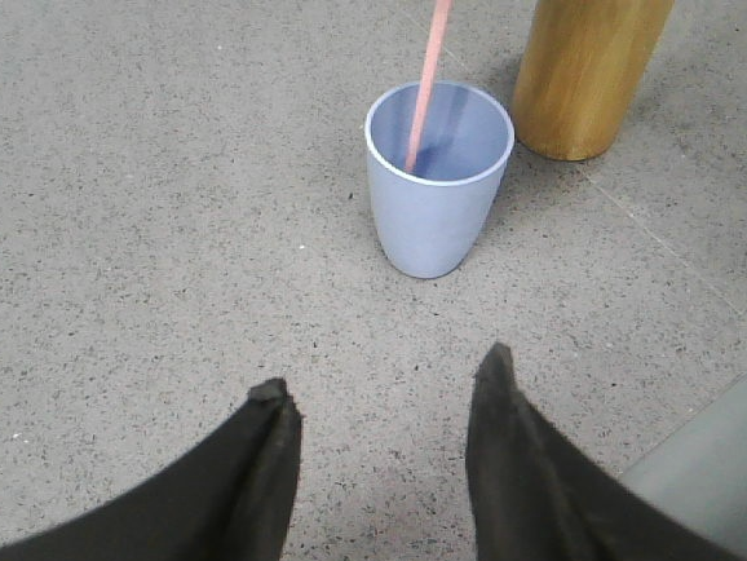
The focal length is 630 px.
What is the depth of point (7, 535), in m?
0.316
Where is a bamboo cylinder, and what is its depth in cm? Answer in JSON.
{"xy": [589, 51], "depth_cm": 39.3}
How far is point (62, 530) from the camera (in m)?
0.069
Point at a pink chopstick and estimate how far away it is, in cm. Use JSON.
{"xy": [419, 123], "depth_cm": 35.8}
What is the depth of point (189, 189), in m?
0.444
